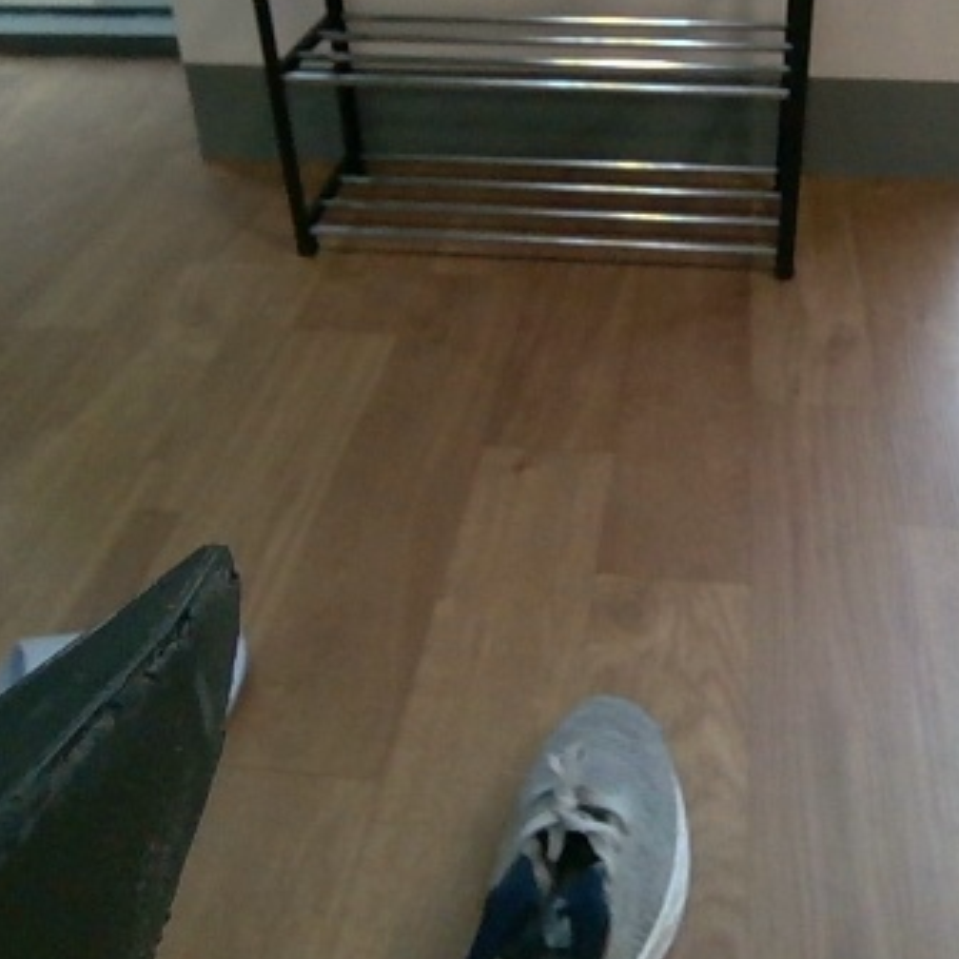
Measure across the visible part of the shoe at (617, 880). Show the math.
Physical size ≈ 8.9 cm
Opposite edges: (506, 840), (683, 904)
Apparent size = √((683 − 506)² + (904 − 840)²) = 188 px
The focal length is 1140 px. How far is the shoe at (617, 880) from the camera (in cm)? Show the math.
Distance = focal length × physical size / apparent size = 1140 × 8.9 / 188 = 54.0 cm
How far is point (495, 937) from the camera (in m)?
0.497
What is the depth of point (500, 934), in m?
0.496
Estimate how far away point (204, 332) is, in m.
1.020
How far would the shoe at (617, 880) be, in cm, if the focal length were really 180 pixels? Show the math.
Distance = focal length × physical size / apparent size = 180 × 8.9 / 188 = 8.5 cm
